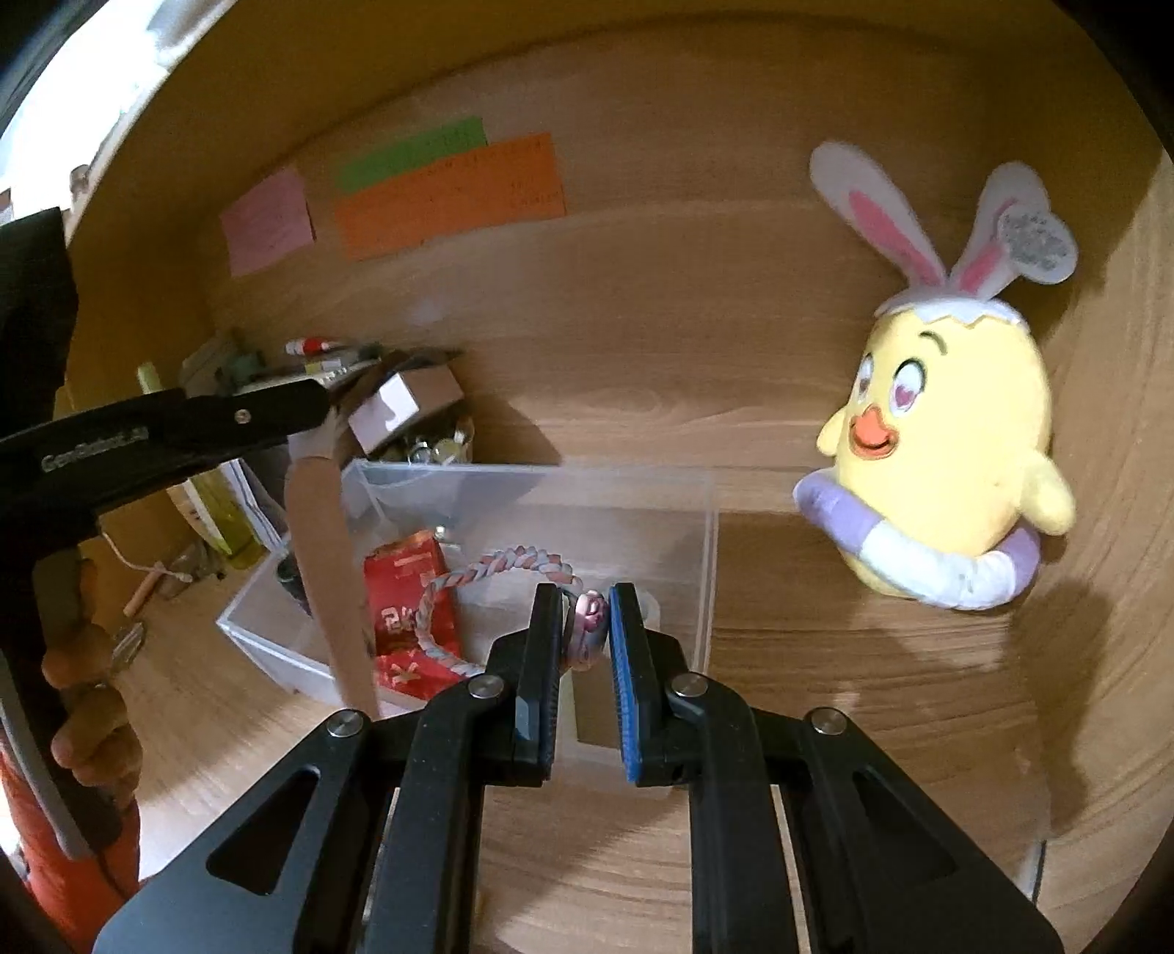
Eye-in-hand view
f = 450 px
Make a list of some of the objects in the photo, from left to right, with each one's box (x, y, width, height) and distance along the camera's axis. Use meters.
1. yellow bottle: [137, 362, 129, 207]; 0.310 m
2. clear plastic box: [218, 461, 500, 324]; 0.273 m
3. pink paper note: [221, 165, 94, 112]; 0.314 m
4. orange paper note: [335, 134, 231, 126]; 0.265 m
5. green paper note: [335, 117, 152, 77]; 0.259 m
6. small white box: [349, 365, 115, 89]; 0.317 m
7. red package: [364, 531, 98, 168]; 0.282 m

